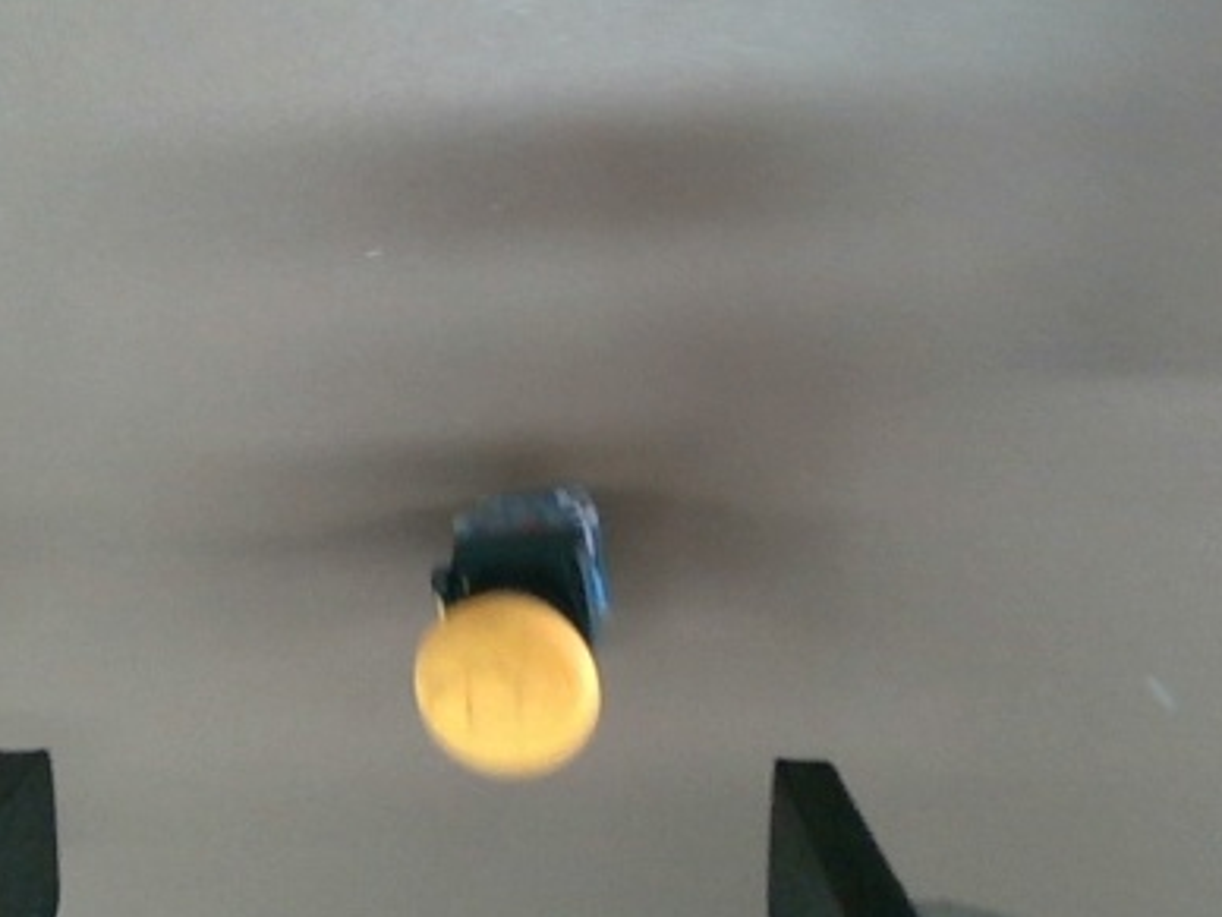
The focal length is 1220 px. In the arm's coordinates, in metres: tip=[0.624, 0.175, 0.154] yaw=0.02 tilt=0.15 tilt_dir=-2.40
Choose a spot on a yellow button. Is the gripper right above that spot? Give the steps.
Yellow button: pixel (505, 679)
Spot straight below the gripper: (530, 439)
Gap right in the image ~ 0.001 m
Gap up in the image ~ -0.029 m
Image right, in the arm's axes = (cos(yaw), sin(yaw)) = (cos(0.02), sin(0.02)) = (1.000, 0.020)
Image up, in the arm's axes = (-sin(yaw), cos(yaw)) = (-0.020, 1.000)
Move = gap right * image right + gap up * image up = 0.001 * (1.000, 0.020) + (-0.029) * (-0.020, 1.000) = (0.002, -0.029) m
New position = tip + move = (0.624, 0.175) + (0.002, -0.029) = (0.626, 0.146) m
Length of the move = sqrt(0.002**2 + (-0.029)**2) = 0.029 m
Lined up (within 0.02 m)? 0.029 >= 0.02, so no
